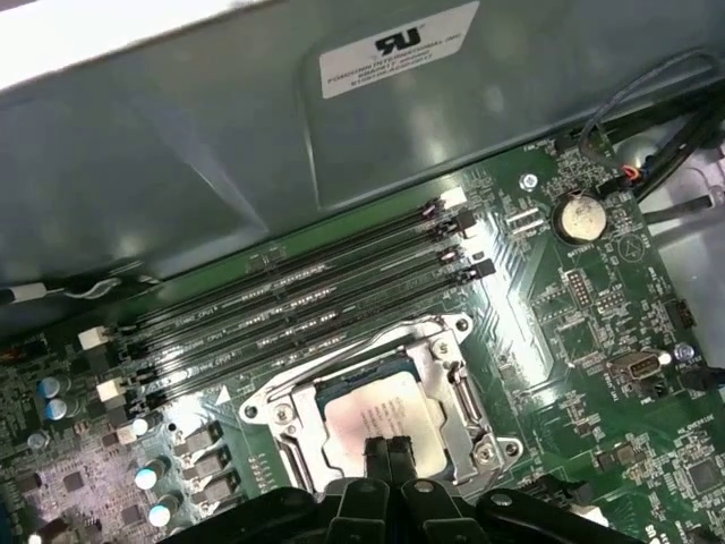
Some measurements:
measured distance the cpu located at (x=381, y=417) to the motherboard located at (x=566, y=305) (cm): 10
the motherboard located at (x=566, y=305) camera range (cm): 20
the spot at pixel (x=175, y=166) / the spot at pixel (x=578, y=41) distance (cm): 10
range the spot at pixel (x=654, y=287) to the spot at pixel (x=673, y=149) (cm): 7
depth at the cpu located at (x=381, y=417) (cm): 18
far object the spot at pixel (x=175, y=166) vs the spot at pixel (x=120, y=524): spot at pixel (x=120, y=524)
